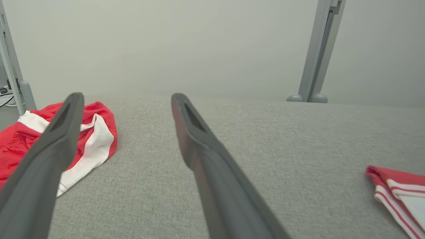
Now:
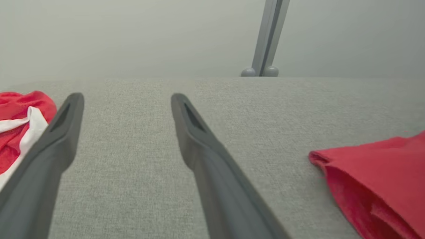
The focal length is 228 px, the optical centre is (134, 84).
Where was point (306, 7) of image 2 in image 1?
[355, 35]
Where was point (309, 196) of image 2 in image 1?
[358, 215]
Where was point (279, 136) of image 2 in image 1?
[328, 158]
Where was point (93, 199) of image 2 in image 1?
[149, 198]
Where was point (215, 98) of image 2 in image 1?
[261, 120]
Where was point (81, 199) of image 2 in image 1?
[138, 197]
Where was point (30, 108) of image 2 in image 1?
[95, 115]
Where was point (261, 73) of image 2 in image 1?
[308, 99]
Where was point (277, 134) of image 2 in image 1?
[326, 157]
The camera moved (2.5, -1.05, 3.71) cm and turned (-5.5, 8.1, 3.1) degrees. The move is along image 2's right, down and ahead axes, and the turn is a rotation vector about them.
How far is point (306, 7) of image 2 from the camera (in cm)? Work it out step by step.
Match in image 1: (355, 35)
Lens distortion: too large to triangulate
Depth by eye ≈ 57.9 cm
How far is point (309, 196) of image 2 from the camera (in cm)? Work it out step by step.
Match in image 1: (358, 215)
Lens distortion: too large to triangulate
Depth by eye ≈ 19.3 cm
